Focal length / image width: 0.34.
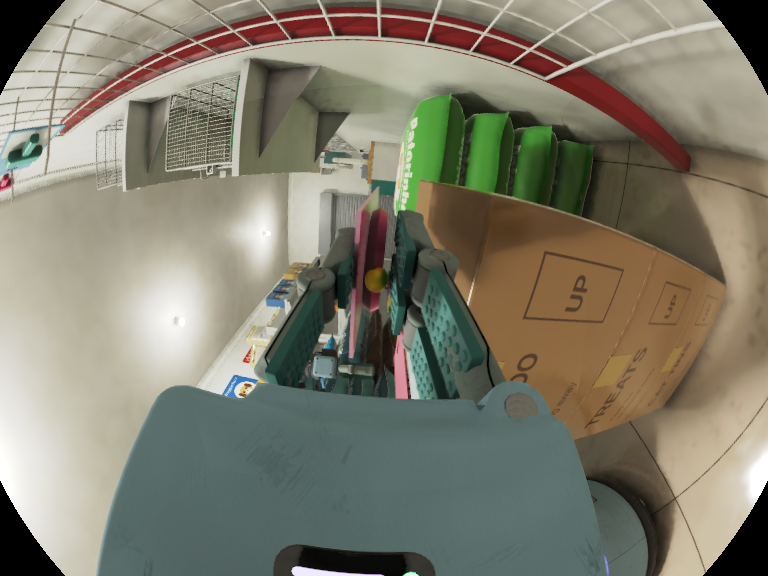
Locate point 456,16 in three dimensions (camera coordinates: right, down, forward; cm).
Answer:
(10.4, -39.0, 21.3)

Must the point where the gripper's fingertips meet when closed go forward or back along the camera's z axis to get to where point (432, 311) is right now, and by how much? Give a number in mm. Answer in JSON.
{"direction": "back", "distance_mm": 49}

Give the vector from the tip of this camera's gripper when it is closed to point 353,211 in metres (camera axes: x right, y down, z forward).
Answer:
(-0.761, -1.906, 6.152)

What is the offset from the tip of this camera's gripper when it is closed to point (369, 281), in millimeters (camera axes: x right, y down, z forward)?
(-3, 11, 7)

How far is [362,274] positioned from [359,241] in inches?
1.68

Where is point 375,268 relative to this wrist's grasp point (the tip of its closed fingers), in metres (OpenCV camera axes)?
(0.000, 0.004, 0.008)

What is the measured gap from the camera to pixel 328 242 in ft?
21.190

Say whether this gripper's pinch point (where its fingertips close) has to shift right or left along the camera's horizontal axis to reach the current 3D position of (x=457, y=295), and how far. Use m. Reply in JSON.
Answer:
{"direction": "right", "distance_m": 0.025}

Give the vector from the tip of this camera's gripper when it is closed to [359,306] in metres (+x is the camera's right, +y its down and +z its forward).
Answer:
(-0.011, 0.025, 0.026)

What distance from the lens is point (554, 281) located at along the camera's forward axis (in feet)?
0.537

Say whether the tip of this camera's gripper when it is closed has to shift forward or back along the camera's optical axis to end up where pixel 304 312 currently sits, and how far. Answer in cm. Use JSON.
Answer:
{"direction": "back", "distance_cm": 5.1}

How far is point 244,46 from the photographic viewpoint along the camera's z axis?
0.214 meters

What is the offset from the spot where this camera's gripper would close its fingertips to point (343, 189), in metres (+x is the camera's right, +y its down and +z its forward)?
(-1.004, -2.437, 5.949)

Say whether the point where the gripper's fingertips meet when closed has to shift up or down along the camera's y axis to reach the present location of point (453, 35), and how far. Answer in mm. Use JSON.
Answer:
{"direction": "up", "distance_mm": 303}

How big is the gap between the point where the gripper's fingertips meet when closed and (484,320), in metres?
0.098

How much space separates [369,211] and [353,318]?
0.067 m

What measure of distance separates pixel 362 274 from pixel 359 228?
0.156ft

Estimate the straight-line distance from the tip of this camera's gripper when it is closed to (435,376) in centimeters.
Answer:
6.9

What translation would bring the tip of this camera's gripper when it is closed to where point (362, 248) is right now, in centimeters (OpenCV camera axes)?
(-0.7, -0.6, 0.2)

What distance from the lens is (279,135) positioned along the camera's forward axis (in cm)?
61.5
